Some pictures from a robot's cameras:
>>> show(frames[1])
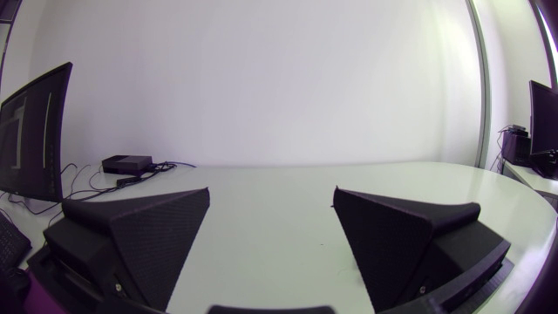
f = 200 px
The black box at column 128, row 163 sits 650 millimeters from the camera.
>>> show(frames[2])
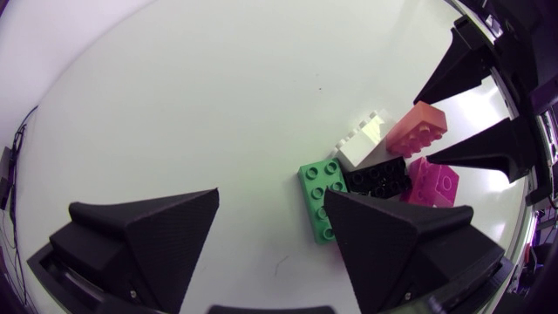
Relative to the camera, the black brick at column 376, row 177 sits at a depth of 143 millimeters.
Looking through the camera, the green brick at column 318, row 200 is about 140 millimeters away.
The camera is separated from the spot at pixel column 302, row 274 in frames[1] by 257 millimeters.
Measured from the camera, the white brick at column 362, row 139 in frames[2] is 146 millimeters away.
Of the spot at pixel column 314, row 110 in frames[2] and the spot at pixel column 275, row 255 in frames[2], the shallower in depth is the spot at pixel column 275, row 255 in frames[2].
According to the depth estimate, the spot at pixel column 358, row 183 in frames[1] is 602 millimeters from the camera.
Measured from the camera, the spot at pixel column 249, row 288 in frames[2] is 131 millimeters away.
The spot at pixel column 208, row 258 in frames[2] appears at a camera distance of 141 millimeters.
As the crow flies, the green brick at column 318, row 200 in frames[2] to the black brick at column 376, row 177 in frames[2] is 52 millimeters.
